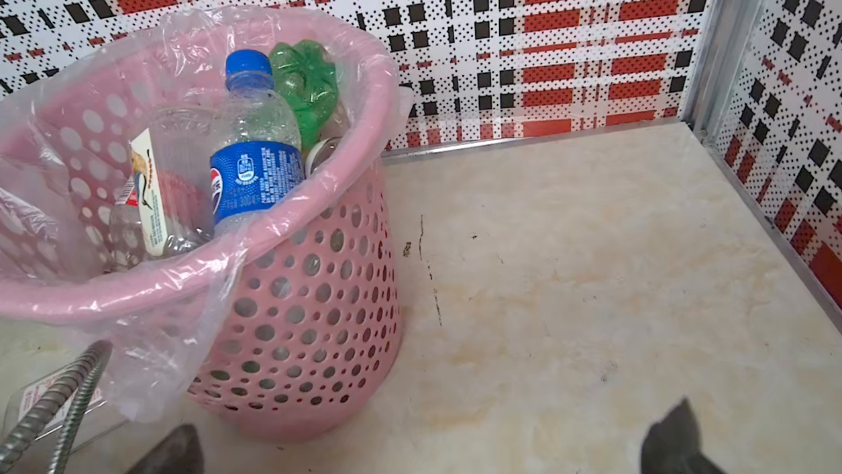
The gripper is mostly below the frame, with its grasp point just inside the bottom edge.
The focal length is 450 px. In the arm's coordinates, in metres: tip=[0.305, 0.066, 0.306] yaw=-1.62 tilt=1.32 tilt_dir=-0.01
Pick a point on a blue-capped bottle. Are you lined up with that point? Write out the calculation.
Blue-capped bottle: at (256, 163)
Where the gripper would land if lowered vertically: below the image
Offset right in the image ~ -0.103 m
Offset up in the image ~ 0.178 m
Image right, in the arm's axes = (cos(yaw), sin(yaw)) = (cos(-1.62), sin(-1.62)) = (-0.049, -0.999)
Image up, in the arm's axes = (-sin(yaw), cos(yaw)) = (0.999, -0.049)
Move = offset right * image right + offset up * image up = -0.103 * (-0.049, -0.999) + 0.178 * (0.999, -0.049) = (0.183, 0.094) m
New position = tip + move = (0.305, 0.066) + (0.183, 0.094) = (0.488, 0.160) m
Distance to move = sqrt(0.183**2 + 0.094**2) = 0.206 m
Lined up (within 0.02 m)? 0.206 >= 0.02, so no
